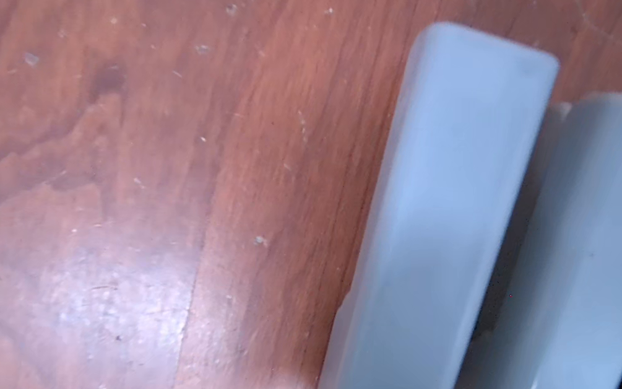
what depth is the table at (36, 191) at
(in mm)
118 mm
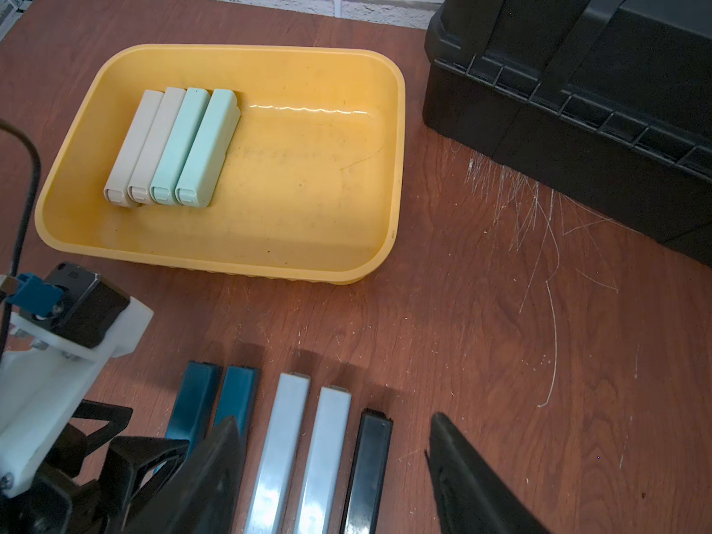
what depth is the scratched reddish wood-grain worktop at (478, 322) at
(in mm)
310 mm
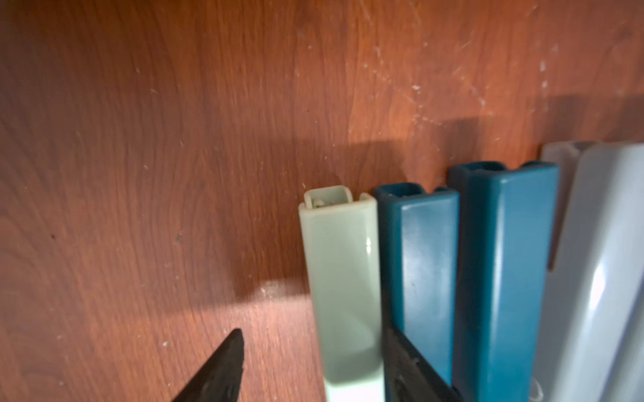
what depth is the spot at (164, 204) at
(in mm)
104 mm
